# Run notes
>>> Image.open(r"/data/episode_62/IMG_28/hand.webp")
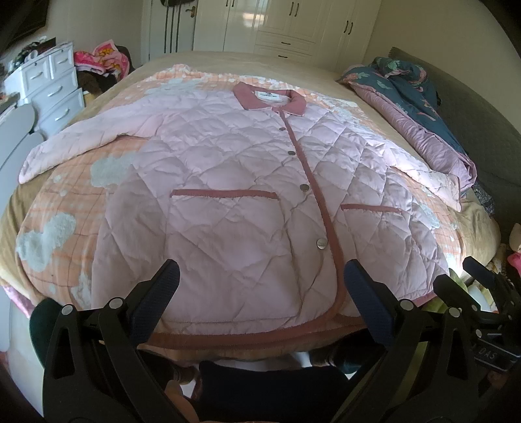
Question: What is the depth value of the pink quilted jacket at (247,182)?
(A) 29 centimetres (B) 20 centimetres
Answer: (A) 29 centimetres

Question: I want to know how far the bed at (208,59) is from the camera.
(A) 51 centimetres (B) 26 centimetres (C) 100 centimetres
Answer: (C) 100 centimetres

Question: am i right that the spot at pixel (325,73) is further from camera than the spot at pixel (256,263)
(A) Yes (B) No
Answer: (A) Yes

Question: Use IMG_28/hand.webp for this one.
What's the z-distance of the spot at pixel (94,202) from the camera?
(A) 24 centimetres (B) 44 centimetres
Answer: (A) 24 centimetres

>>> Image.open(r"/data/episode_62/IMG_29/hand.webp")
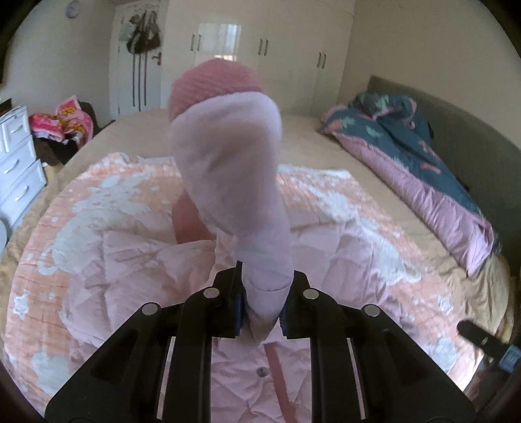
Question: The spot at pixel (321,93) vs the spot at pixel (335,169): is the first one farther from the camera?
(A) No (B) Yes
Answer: (B) Yes

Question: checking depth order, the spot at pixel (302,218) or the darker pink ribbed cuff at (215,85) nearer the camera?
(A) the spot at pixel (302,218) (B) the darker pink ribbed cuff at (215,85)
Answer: (B) the darker pink ribbed cuff at (215,85)

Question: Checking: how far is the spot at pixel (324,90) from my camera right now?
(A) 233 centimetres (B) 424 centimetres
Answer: (A) 233 centimetres

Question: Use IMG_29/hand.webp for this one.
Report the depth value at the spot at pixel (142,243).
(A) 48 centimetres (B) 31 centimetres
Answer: (B) 31 centimetres

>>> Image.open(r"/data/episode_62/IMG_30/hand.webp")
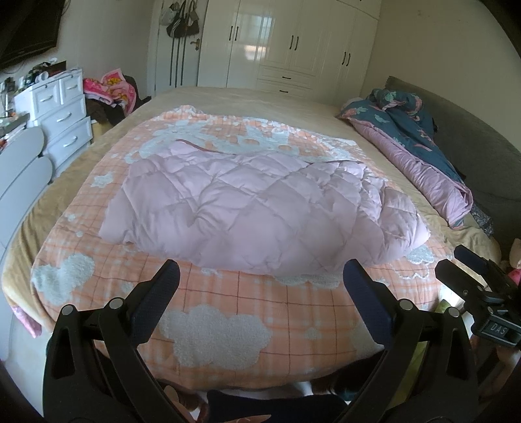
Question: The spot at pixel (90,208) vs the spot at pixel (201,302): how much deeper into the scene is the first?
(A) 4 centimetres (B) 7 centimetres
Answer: (B) 7 centimetres

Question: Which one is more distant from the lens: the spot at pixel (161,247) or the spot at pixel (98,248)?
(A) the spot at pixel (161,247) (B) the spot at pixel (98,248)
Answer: (B) the spot at pixel (98,248)

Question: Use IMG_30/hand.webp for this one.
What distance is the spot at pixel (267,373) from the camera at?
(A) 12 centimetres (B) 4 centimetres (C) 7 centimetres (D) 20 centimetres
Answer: (D) 20 centimetres

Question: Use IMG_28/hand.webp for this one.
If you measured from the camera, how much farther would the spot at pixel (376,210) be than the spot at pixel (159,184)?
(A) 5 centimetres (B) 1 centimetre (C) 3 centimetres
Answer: (A) 5 centimetres

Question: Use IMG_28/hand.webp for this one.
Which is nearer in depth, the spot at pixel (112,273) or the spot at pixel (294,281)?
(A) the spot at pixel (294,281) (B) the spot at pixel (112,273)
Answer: (B) the spot at pixel (112,273)

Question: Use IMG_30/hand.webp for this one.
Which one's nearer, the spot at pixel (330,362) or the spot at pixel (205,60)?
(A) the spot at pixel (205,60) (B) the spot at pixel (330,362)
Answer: (B) the spot at pixel (330,362)

